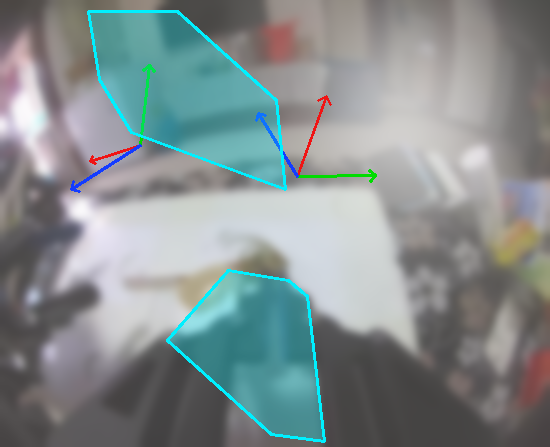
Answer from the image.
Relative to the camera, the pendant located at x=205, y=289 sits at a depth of 12 cm.
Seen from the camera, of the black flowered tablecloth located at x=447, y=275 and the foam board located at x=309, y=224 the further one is the black flowered tablecloth.
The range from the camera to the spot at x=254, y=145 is 133 cm.
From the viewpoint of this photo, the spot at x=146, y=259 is 15 cm away.
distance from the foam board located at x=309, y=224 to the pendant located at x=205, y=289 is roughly 9 cm
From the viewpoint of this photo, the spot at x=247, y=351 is 6 cm away.
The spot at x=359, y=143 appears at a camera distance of 124 cm.
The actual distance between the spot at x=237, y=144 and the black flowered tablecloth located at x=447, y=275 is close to 141 cm.
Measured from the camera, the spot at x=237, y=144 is 138 cm away.
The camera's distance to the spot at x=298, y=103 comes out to 133 cm.
